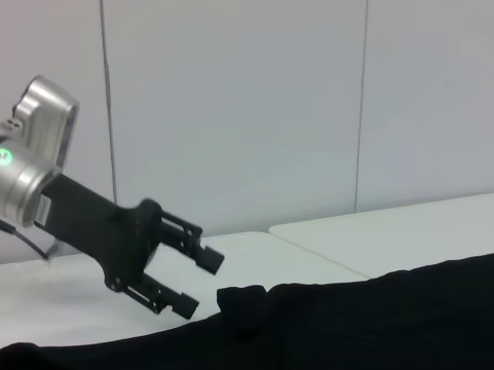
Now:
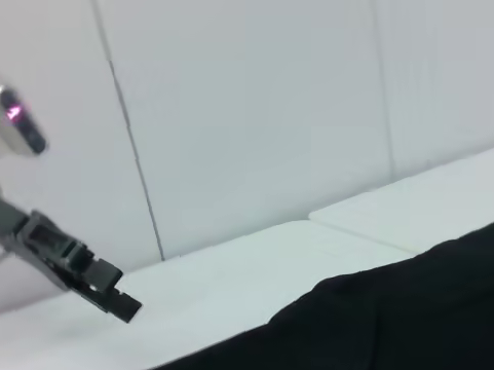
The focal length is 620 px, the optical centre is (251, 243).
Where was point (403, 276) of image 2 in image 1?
[354, 295]
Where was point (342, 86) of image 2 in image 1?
[320, 111]
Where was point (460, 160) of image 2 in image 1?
[418, 204]
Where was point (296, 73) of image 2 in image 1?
[279, 88]
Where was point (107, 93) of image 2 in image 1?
[91, 68]
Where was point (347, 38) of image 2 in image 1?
[333, 66]
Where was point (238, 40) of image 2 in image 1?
[230, 45]
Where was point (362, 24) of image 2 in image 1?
[348, 55]
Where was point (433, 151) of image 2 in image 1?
[395, 190]
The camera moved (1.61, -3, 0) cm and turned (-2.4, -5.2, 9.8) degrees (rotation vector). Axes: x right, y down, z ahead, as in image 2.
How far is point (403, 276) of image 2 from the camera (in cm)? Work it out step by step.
Same point in image 1: (354, 295)
Lens distortion: small
Corrected for the turn = (354, 295) rotated by (2.4, 5.2, -9.8) degrees = (418, 246)
Shift in y = 246 - 276 = -30 px
Pixels from centre = 246 - 243 = 3 px
Depth = (focal length · move down - pixels from centre · move ahead) / shift = (620 · (-3) - 3 · 0) / (-30) = (-1860 - 0) / (-30) = -1860 / (-30) = 62.0 cm
